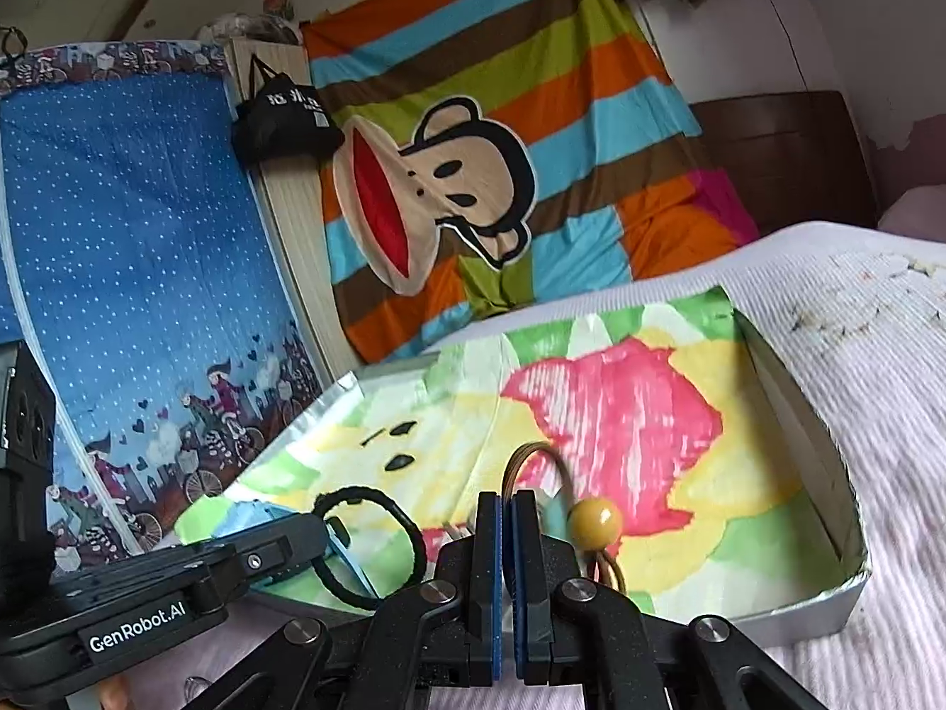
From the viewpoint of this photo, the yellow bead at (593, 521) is 161 millimetres away.
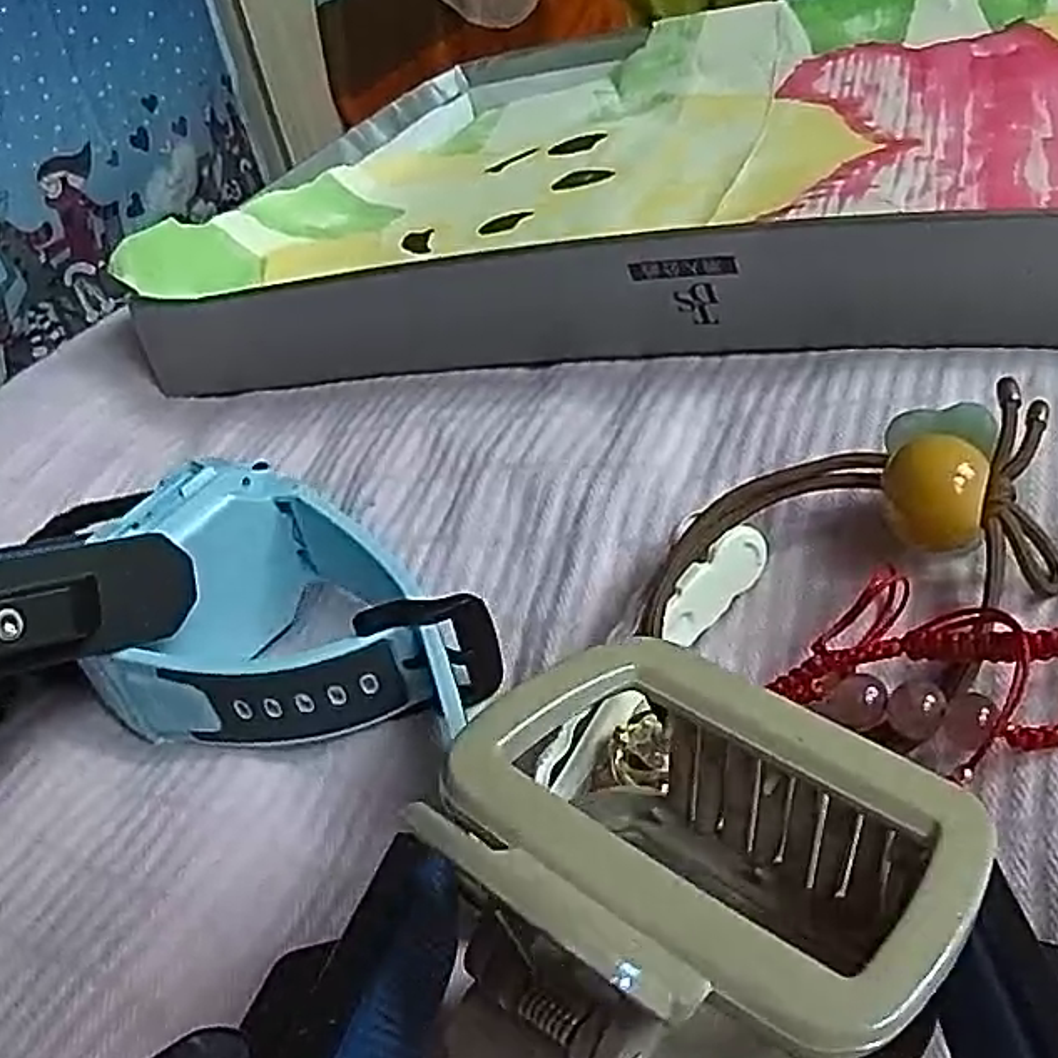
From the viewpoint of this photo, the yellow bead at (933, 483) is 149 millimetres away.
